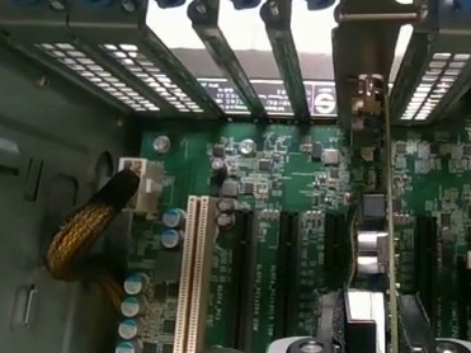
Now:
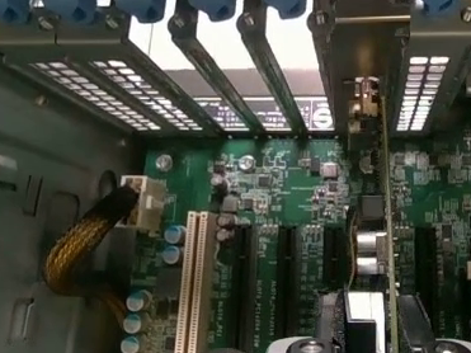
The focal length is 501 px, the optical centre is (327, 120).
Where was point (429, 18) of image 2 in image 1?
[458, 15]
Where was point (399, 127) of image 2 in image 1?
[404, 116]
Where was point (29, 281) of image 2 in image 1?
[30, 266]
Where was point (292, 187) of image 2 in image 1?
[293, 172]
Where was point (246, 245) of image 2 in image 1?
[248, 231]
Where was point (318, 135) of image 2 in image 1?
[319, 120]
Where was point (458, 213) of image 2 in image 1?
[458, 203]
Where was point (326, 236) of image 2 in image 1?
[328, 223]
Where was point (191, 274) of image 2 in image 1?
[191, 259]
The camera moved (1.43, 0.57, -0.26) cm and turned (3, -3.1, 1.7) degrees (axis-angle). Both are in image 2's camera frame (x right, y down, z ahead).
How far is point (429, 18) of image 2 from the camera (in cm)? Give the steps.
In image 1: (458, 15)
Lens distortion: small
With the camera's turn undone = (458, 15) rotated by (-3, 3.1, -1.7) degrees = (483, 36)
Shift in x = 483 - 429 = 54 px
Pixels from centre = 483 - 327 = 156 px
Depth = (focal length * move right - pixels from centre * move ahead) / shift = (501 * 1.43 - 156 * (-0.26)) / 54 = (716.43 - (-40.56)) / 54 = 756.99 / 54 = 14.0 cm
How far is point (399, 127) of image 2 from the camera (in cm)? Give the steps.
In image 1: (404, 116)
Lens distortion: small
With the camera's turn undone = (404, 116) rotated by (-3, 3.1, -1.7) degrees = (432, 140)
Shift in x = 432 - 399 = 33 px
Pixels from centre = 432 - 327 = 105 px
Depth = (focal length * move right - pixels from centre * move ahead) / shift = (501 * 1.43 - 105 * (-0.26)) / 33 = (716.43 - (-27.3)) / 33 = 743.73 / 33 = 22.5 cm
